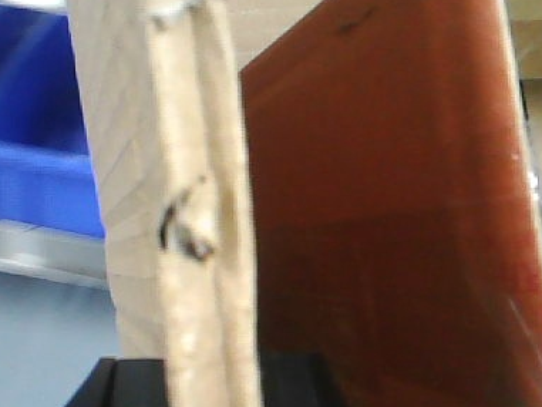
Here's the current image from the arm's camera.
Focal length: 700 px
- Is the cardboard box wall at pixel column 165, row 145 in excess of 6 inches from the lens?
- no
- How far apart are the surface at column 179, row 234 and the surface at column 444, row 215 in real space, point to point? Answer in inches. Roughly is fine.
- approx. 3 inches
- distance from camera to the surface at column 428, row 272? Answer in inches. Roughly is fine.
- approx. 6 inches
- At what distance from the camera does the surface at column 164, row 46 appear? Answer in inches. Roughly is fine.
- approx. 3 inches
